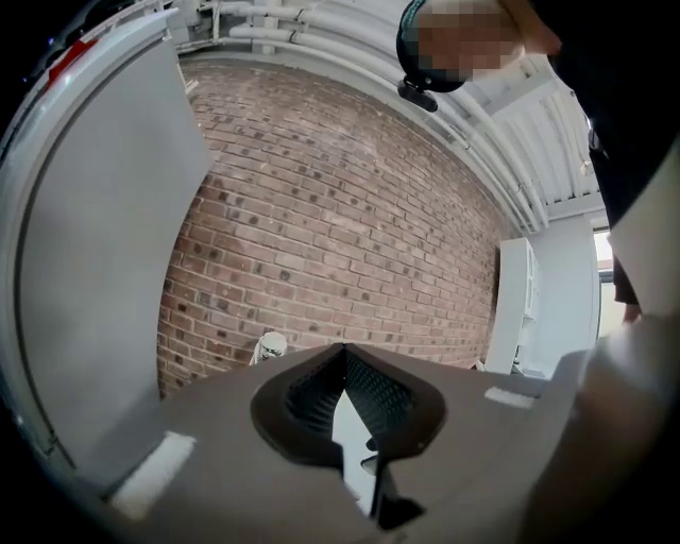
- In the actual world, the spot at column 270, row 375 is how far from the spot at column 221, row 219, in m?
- 0.656 metres.
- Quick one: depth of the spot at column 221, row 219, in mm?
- 513 millimetres.
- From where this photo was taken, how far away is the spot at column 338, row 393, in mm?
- 96 millimetres.
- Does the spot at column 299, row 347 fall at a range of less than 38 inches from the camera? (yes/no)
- Yes.
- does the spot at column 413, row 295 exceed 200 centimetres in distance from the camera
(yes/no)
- No.
